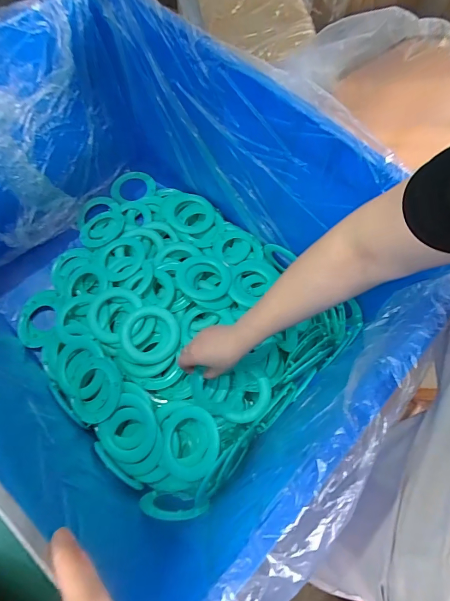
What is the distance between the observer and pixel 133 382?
59.0 cm

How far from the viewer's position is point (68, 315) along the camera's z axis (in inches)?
26.57

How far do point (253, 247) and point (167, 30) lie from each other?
395 millimetres

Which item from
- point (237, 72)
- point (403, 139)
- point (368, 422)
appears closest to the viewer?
point (368, 422)

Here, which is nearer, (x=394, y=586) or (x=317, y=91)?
(x=394, y=586)

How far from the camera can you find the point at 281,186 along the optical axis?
546mm

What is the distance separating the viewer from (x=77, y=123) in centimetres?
65.1

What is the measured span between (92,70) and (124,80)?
56 mm

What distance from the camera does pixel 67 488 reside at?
1.224ft

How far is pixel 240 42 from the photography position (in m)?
0.568

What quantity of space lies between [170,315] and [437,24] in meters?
0.528

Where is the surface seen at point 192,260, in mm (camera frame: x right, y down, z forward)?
(-64, -80, 675)

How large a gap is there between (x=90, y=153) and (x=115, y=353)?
0.437 meters

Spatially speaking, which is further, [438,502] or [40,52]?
[40,52]

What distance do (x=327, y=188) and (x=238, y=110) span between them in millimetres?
176

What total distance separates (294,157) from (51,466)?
507 millimetres

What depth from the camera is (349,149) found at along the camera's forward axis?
1.372 feet

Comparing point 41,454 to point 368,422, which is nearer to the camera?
point 368,422

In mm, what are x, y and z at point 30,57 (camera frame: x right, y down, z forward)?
(-306, -382, 529)

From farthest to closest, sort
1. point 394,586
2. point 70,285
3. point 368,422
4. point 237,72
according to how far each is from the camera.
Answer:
point 70,285 > point 237,72 > point 394,586 > point 368,422

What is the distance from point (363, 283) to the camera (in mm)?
378

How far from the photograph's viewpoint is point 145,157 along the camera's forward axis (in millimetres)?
799

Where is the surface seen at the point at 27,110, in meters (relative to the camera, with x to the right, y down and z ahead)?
(-0.331, -0.320, 0.566)
